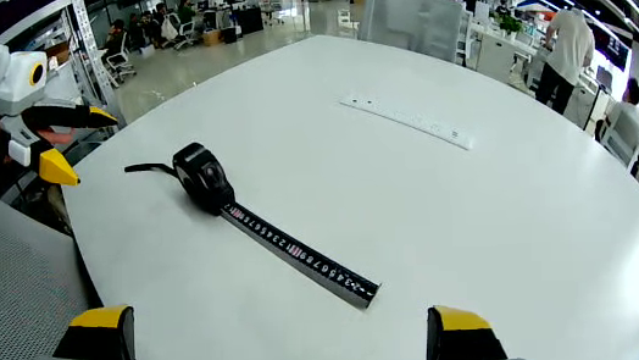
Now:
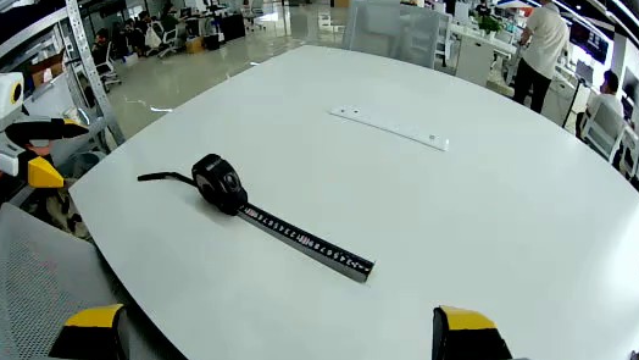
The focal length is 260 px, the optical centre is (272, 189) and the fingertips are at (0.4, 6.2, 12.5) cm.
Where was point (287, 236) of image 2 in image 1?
[275, 244]
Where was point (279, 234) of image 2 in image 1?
[266, 242]
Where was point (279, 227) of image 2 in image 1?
[267, 233]
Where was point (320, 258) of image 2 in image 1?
[312, 274]
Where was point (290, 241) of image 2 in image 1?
[279, 250]
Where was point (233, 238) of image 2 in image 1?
[214, 240]
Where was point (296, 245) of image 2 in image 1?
[285, 257]
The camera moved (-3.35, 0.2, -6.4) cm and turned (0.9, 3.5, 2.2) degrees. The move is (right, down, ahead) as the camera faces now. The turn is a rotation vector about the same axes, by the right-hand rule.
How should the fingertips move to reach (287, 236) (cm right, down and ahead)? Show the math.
Same point in image 1: (275, 244)
Lens distortion: small
Without the rotation = (275, 244) rotated by (-0.9, -3.5, -2.2) degrees = (261, 248)
Disparity in x = 261 - 287 = -26 px
Pixels from centre = 261 - 272 = -11 px
Depth = (focal length * move right - pixels from centre * move ahead) / disparity = (260 * (-3.35) - (-11) * (-6.4)) / (-26) = (-871 - 70.4) / (-26) = -941.4 / (-26) = 36.2 cm
Right of the camera = (x - centre x) * depth / focal length = (287 - 272) * 36.2 / 260 = 2.1 cm
Down from the camera = (y - centre y) * depth / focal length = (236 - 189) * 36.2 / 260 = 6.5 cm
Offset = (right, down, depth) - fingertips = (2.1, 6.5, 36.2) - (0.4, 6.2, 12.5) = (1.7, 0.3, 23.7) cm
Between the fingers? no
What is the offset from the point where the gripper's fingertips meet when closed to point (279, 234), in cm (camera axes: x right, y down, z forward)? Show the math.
Same point in image 1: (266, 242)
Lens distortion: small
Without the rotation = (266, 242) rotated by (-0.9, -3.5, -2.2) degrees = (252, 247)
Disparity in x = 252 - 279 = -27 px
Pixels from centre = 252 - 272 = -20 px
Depth = (focal length * move right - pixels from centre * move ahead) / disparity = (260 * (-3.35) - (-20) * (-6.4)) / (-27) = (-871 - 128) / (-27) = -999 / (-27) = 37.0 cm
Right of the camera = (x - centre x) * depth / focal length = (279 - 272) * 37.0 / 260 = 1.0 cm
Down from the camera = (y - centre y) * depth / focal length = (234 - 189) * 37.0 / 260 = 6.4 cm
Offset = (right, down, depth) - fingertips = (1.0, 6.4, 37.0) - (0.4, 6.2, 12.5) = (0.6, 0.2, 24.5) cm
Between the fingers? no
